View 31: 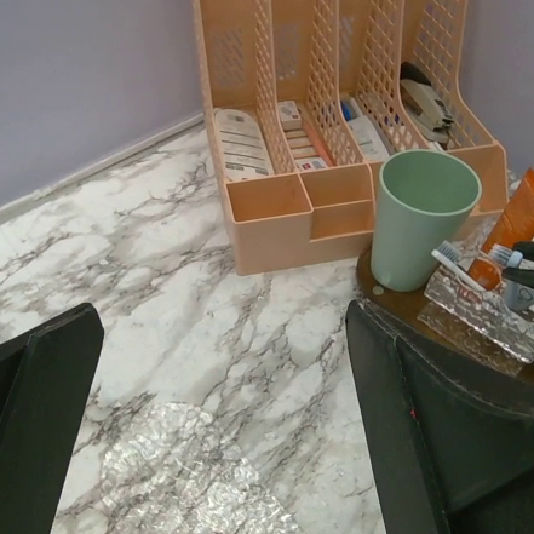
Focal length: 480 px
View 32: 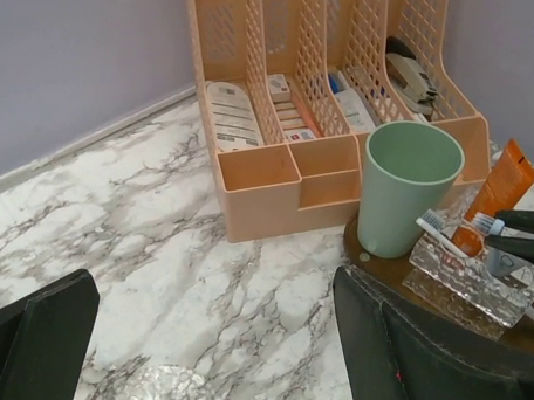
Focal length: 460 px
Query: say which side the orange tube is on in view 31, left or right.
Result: right
